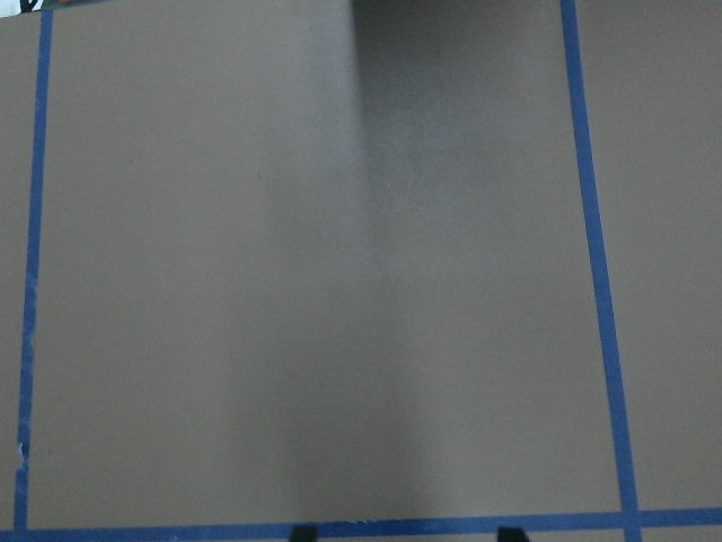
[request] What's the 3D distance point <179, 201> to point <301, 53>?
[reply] 14.2cm
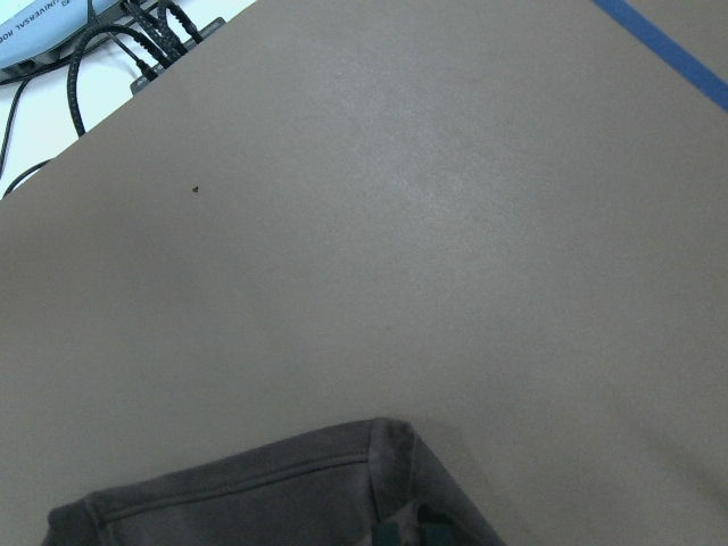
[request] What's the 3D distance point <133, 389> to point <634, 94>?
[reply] 27.0cm
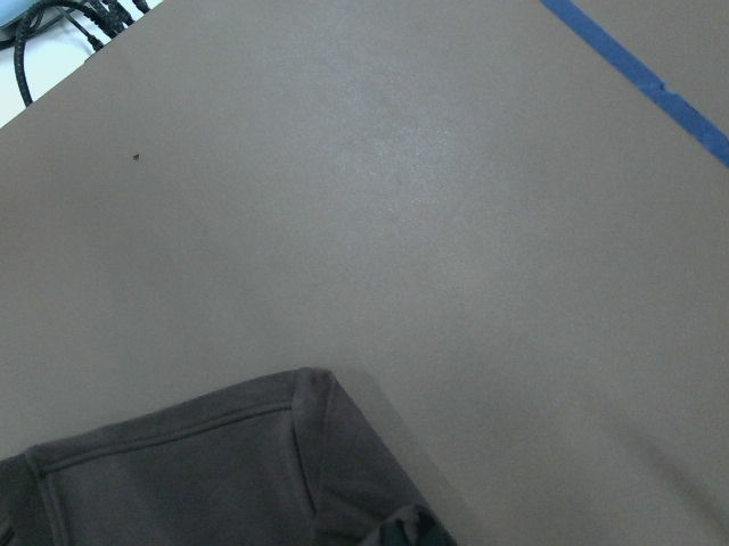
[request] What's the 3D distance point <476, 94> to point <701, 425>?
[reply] 17.1cm
